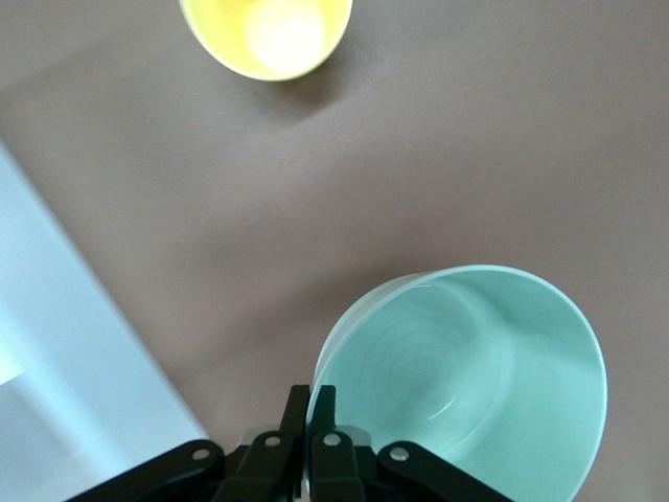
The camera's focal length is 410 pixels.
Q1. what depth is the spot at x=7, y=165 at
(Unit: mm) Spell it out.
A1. Two hundred sixty millimetres

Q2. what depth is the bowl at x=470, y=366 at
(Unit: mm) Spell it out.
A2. One hundred ninety-six millimetres

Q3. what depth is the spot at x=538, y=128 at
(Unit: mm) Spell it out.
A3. Two hundred sixty-three millimetres

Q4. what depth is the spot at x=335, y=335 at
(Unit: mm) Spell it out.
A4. One hundred seventy-three millimetres

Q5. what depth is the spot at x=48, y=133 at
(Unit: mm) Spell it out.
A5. Two hundred fifty-six millimetres

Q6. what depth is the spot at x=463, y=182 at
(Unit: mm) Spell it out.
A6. Two hundred seventy-one millimetres

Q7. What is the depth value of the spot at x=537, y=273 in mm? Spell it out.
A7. Two hundred ninety millimetres

